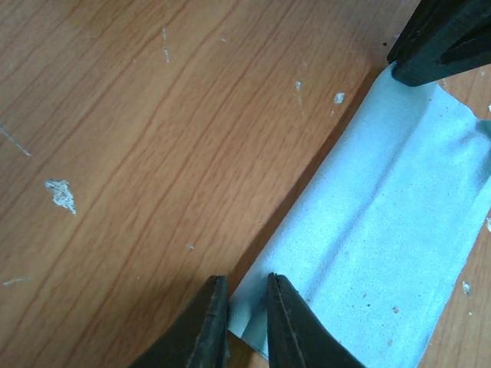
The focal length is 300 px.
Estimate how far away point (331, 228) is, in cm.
10.9
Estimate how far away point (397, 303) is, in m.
0.109
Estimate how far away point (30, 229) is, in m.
0.091
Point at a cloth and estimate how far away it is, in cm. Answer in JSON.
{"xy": [374, 241], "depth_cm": 11.2}
